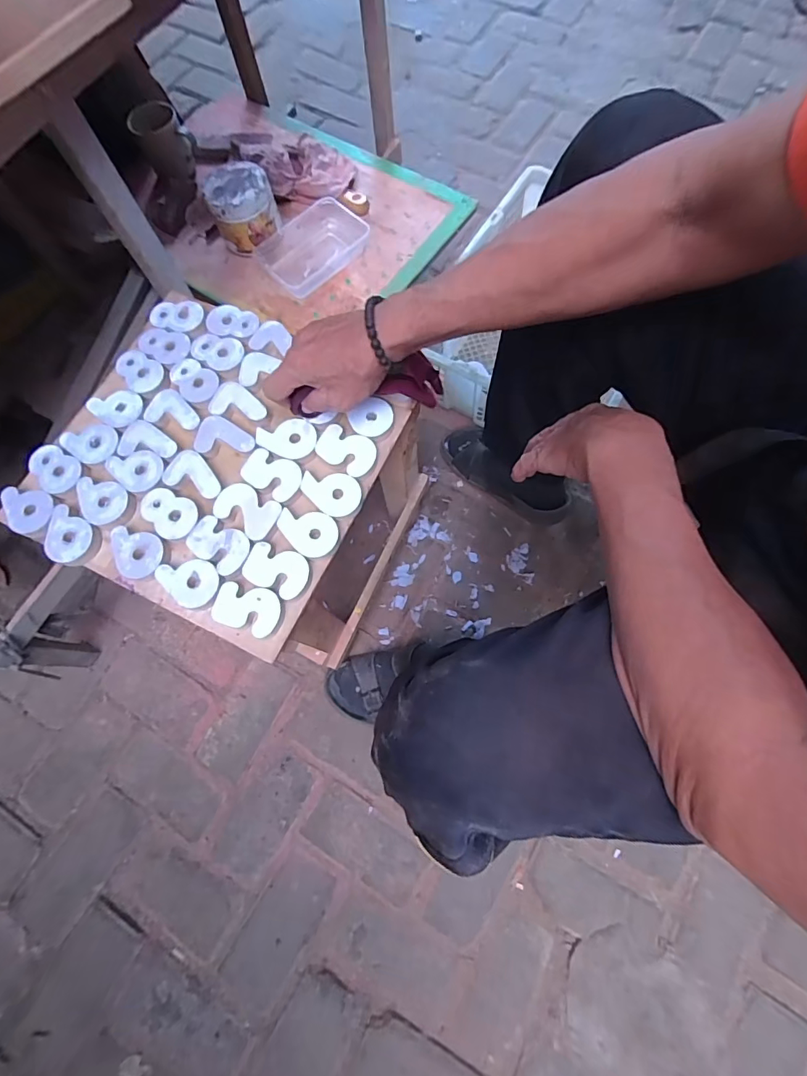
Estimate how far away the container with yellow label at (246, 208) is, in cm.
73.2
